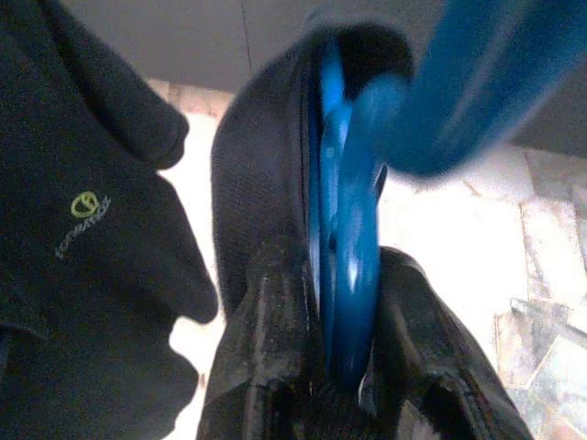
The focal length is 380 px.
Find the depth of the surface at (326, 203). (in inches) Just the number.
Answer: 3.5
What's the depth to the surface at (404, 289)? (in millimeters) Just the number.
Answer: 70
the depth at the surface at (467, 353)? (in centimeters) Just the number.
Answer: 6.1
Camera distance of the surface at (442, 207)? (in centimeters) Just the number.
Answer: 98.3
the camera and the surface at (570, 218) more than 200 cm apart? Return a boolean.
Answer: false
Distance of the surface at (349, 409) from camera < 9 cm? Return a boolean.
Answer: true
